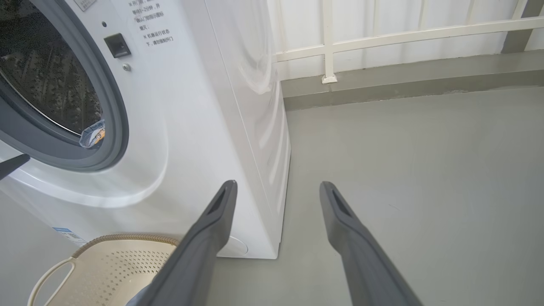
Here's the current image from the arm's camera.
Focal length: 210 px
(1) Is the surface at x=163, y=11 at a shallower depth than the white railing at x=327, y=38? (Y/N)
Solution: Y
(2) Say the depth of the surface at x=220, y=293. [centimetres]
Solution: 42.1 centimetres
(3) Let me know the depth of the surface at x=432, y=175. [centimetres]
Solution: 54.3 centimetres
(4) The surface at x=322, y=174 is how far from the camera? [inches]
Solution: 24.9 inches
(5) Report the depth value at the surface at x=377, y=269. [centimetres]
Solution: 6.1 centimetres
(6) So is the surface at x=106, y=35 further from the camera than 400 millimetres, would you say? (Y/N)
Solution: N
